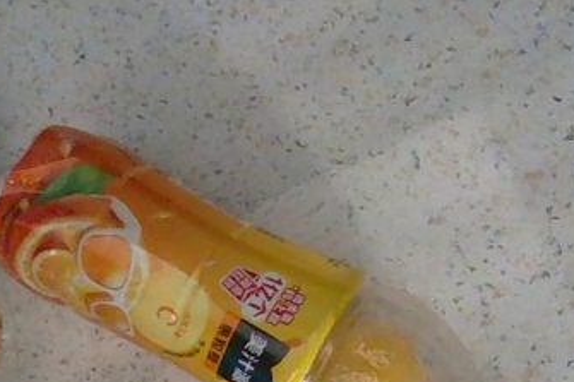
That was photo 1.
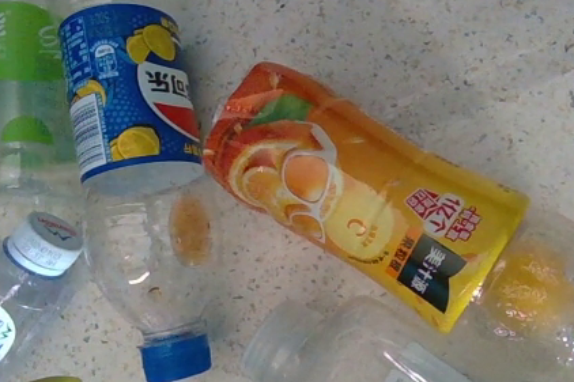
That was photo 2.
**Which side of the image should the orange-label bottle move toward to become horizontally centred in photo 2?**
left

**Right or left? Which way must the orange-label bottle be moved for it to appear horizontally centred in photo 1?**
right

